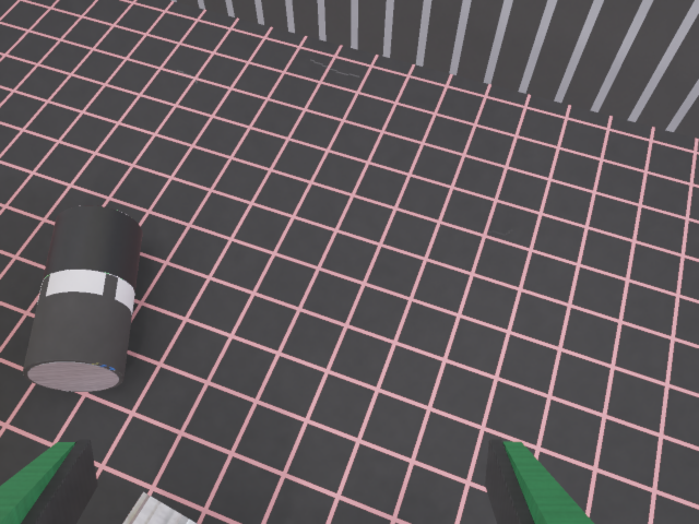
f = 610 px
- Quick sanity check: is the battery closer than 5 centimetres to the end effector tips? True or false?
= false
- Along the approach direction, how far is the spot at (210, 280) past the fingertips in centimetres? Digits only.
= 9.6
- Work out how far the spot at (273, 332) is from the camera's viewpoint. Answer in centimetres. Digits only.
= 19.0
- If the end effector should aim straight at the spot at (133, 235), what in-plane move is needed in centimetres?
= left 5.6, then up 1.5
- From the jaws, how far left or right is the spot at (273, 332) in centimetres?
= left 1.3
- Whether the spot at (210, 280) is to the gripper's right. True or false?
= false
